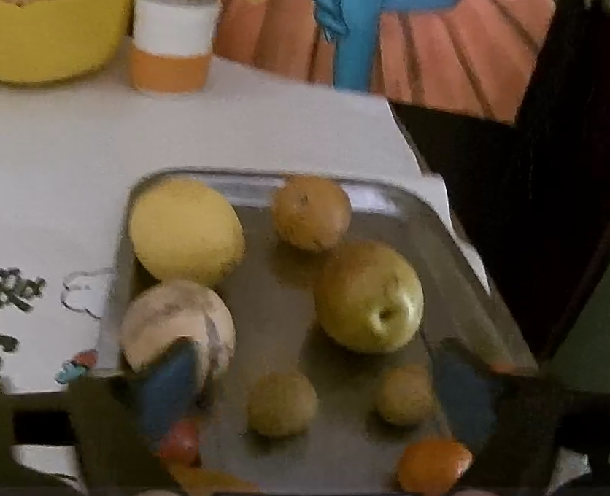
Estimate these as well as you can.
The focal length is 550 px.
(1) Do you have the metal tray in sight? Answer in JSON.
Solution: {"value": true}
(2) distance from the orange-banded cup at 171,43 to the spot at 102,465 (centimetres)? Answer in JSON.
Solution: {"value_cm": 45.3}
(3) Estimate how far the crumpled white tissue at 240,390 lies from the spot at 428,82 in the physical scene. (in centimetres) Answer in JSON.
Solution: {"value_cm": null}
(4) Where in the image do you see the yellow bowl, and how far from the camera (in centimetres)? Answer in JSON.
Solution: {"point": [42, 39], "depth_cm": 40.7}
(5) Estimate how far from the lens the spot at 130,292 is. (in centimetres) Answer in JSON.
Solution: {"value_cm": 25.5}
